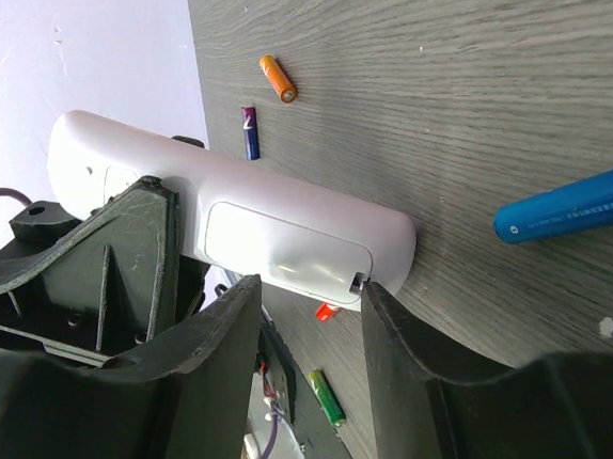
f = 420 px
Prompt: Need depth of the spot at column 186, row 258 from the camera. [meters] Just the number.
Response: 0.19

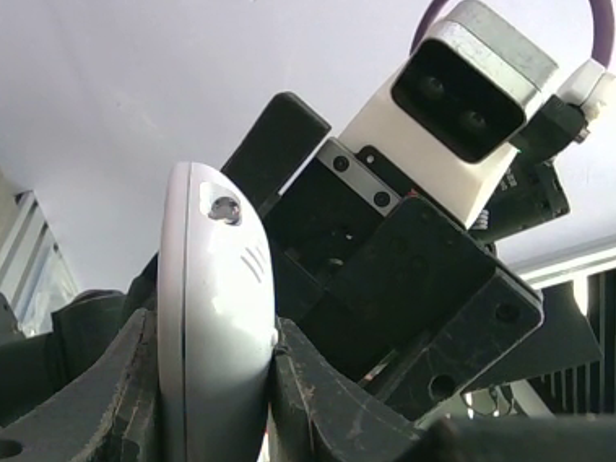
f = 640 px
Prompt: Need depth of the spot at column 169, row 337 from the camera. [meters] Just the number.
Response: 0.10

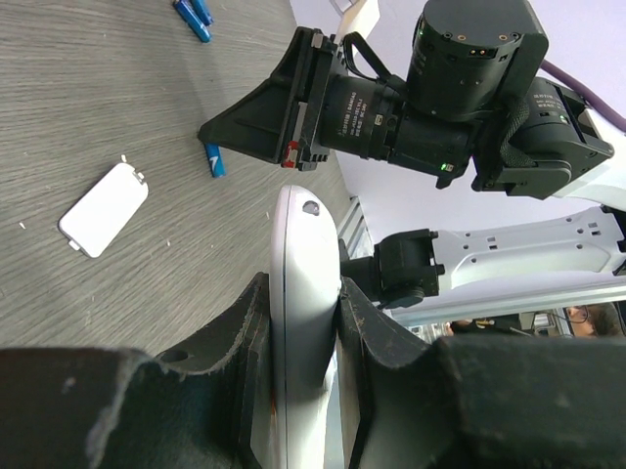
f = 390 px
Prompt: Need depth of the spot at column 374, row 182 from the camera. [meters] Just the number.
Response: 0.77

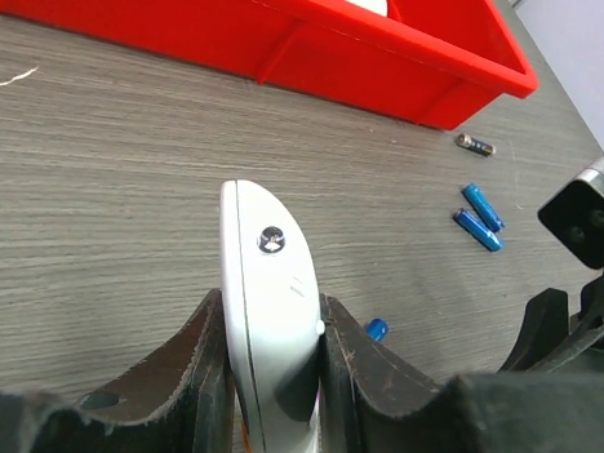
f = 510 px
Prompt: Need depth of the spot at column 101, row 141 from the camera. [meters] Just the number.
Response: 0.24

